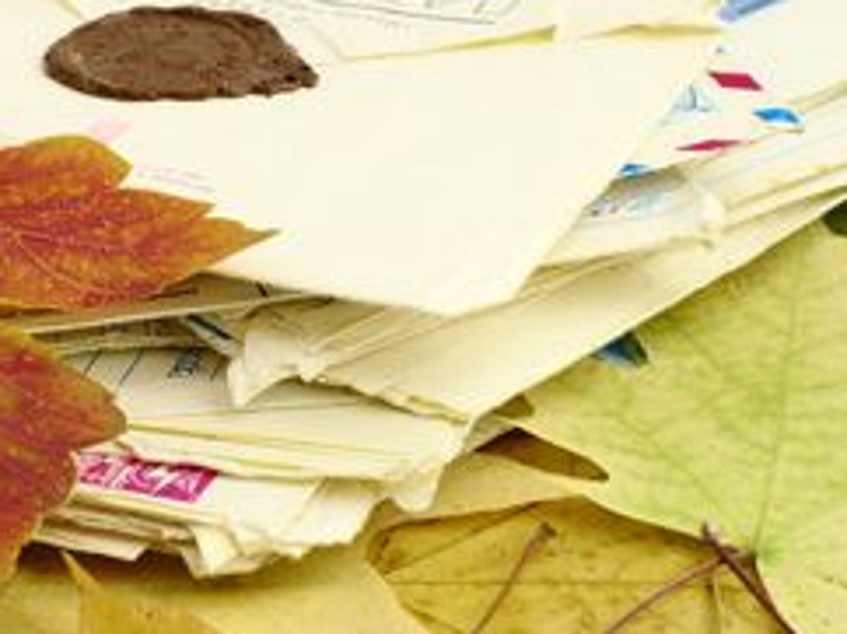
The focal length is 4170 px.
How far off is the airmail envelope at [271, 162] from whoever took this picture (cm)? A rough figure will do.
Roughly 63 centimeters.
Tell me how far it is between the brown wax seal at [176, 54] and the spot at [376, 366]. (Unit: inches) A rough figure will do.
Roughly 3 inches.
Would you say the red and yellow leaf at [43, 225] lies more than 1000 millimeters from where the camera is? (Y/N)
N.
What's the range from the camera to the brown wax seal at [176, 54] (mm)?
Roughly 655 millimeters.
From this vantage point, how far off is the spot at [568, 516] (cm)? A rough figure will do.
Roughly 62 centimeters.
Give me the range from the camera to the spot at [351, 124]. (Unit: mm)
Roughly 636 millimeters.
